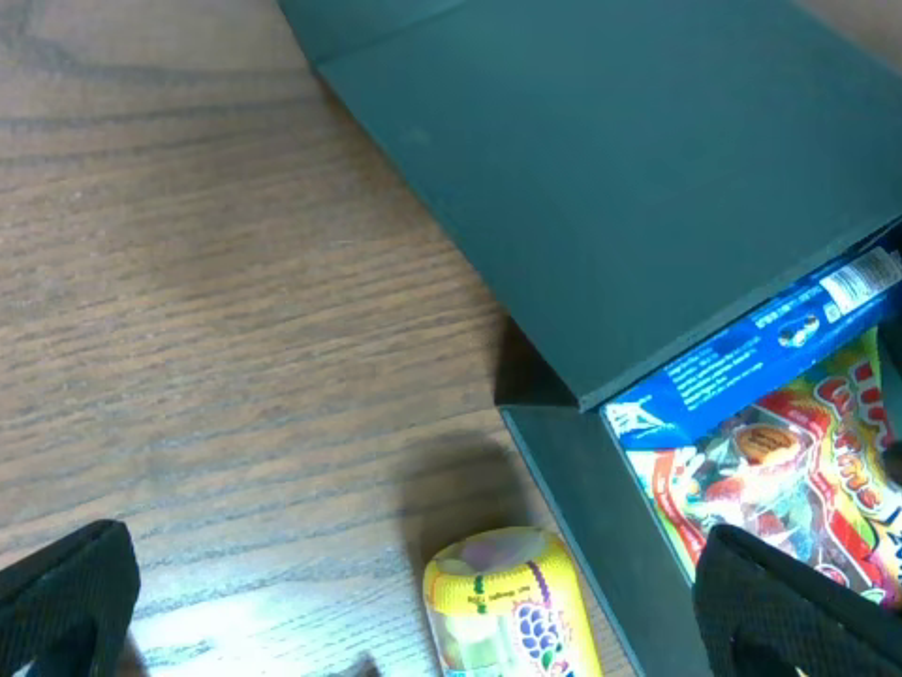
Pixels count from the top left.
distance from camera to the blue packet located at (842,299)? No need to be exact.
0.23 metres.
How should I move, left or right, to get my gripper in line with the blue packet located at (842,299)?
Right.
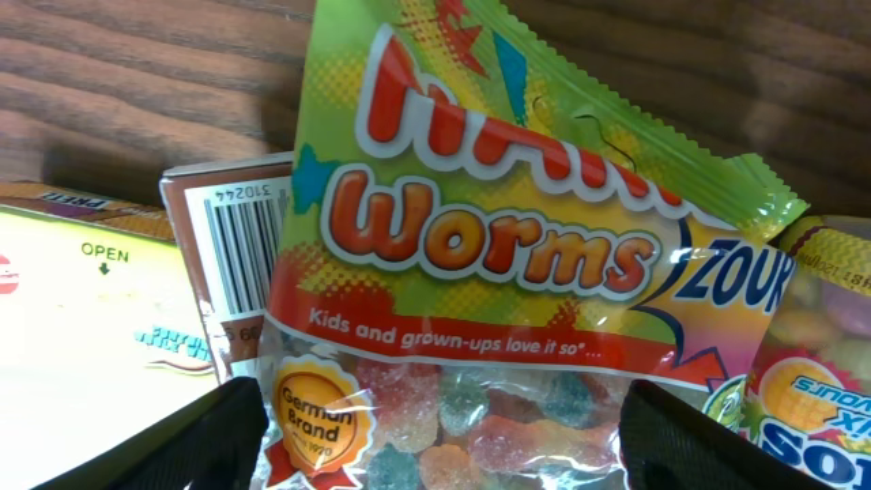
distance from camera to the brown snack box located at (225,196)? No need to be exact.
0.09 metres.
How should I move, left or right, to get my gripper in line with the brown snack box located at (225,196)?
Left.
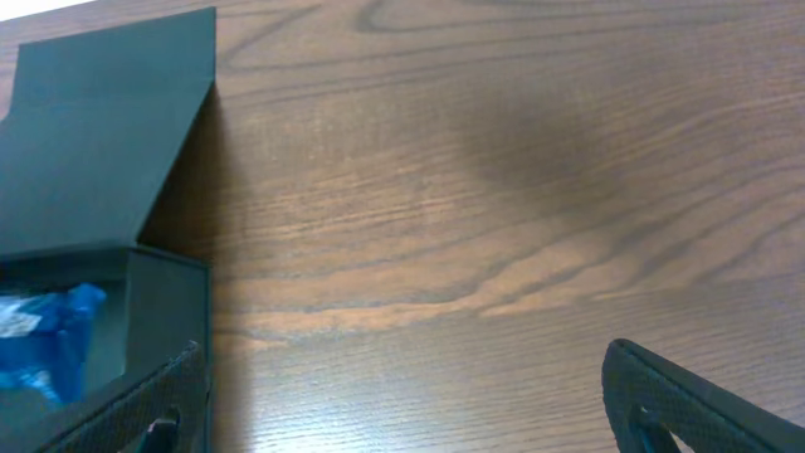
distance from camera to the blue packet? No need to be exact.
0.30 metres.
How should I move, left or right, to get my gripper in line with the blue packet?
Left.
